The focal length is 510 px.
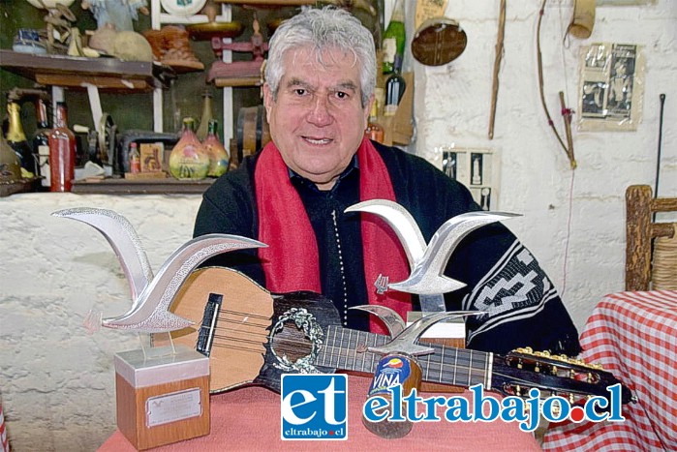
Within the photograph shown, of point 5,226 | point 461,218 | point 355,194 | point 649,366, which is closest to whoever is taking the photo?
point 461,218

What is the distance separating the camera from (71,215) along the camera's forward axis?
0.77 m

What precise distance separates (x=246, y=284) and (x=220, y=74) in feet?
4.58

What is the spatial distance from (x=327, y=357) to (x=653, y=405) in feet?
2.27

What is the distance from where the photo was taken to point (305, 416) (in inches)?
31.6

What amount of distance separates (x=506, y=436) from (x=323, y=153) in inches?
28.0

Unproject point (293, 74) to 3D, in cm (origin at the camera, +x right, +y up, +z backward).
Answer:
(-10, 34, -114)

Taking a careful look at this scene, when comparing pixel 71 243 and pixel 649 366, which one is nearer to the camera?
pixel 649 366

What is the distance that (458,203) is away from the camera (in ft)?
4.20

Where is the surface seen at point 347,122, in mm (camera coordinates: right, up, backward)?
(20, 239, -1186)

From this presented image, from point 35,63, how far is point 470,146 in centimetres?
157

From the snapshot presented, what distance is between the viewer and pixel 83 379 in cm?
184

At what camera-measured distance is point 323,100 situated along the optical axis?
1.15 m

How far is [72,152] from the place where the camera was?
1.89 metres

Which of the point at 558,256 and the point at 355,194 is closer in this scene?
the point at 355,194

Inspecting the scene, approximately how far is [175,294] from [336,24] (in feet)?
2.26

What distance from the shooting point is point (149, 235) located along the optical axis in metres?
1.81

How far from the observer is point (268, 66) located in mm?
1212

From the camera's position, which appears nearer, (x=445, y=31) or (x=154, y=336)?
(x=154, y=336)

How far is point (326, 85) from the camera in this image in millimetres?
1138

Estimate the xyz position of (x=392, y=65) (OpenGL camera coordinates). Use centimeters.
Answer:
(21, 63, -200)

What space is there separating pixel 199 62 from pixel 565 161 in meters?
1.49

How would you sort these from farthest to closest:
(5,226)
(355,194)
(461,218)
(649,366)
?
1. (5,226)
2. (355,194)
3. (649,366)
4. (461,218)
